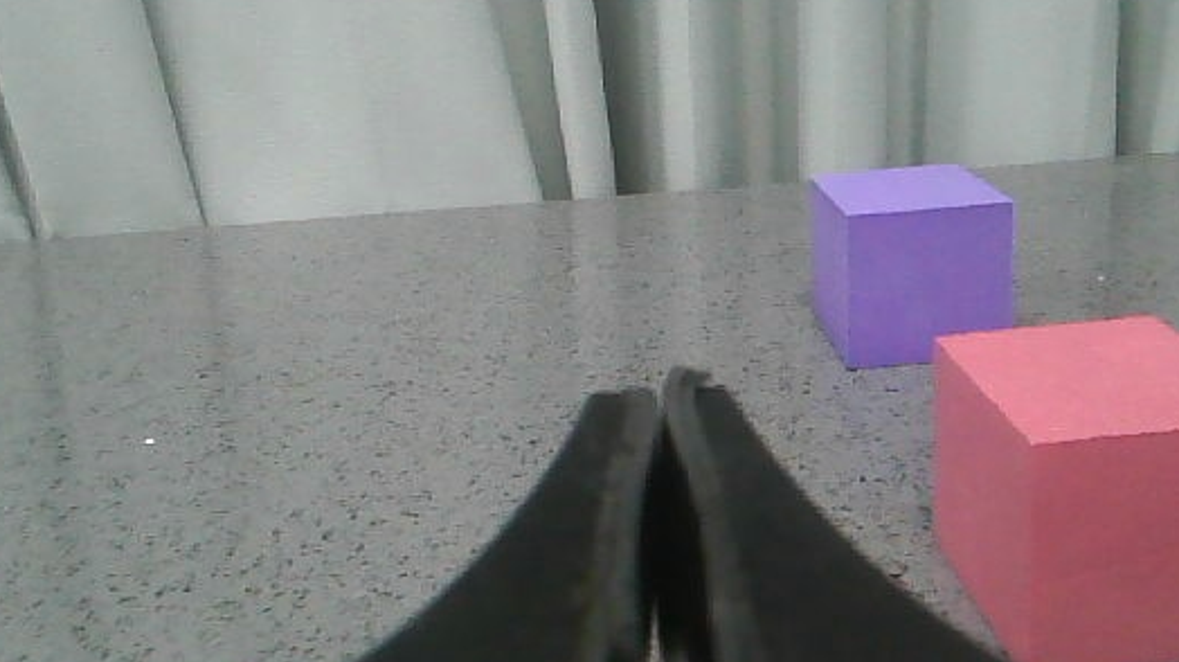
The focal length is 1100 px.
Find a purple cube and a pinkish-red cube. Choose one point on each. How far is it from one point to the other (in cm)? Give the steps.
Purple cube: pixel (910, 242), depth ≈ 39.5 cm
Pinkish-red cube: pixel (1114, 503), depth ≈ 23.7 cm
Offset in the image plane ≈ 5.1 cm
Depth offset = 39.5 − 23.7 = 15.8 cm
Straight-line distance = √(offset in the image plane² + depth offset²) = √(5.1² + 15.8²) = 16.6 cm
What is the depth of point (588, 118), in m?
0.661
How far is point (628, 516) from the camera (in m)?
0.090
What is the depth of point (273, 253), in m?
0.593
